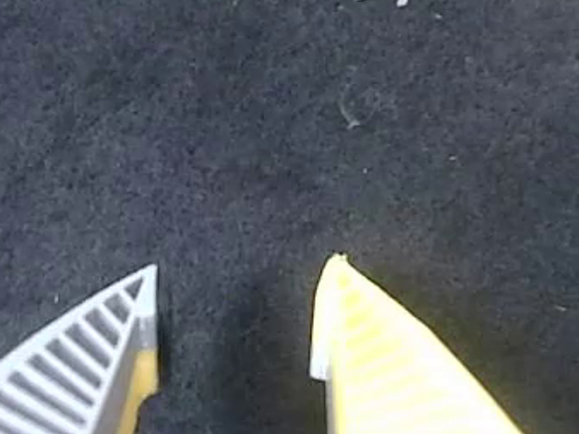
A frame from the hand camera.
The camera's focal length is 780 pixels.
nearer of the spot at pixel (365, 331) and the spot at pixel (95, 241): the spot at pixel (365, 331)
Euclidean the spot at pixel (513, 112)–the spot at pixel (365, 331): 55 millimeters
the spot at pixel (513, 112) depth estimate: 142 millimeters
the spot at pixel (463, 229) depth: 141 millimeters
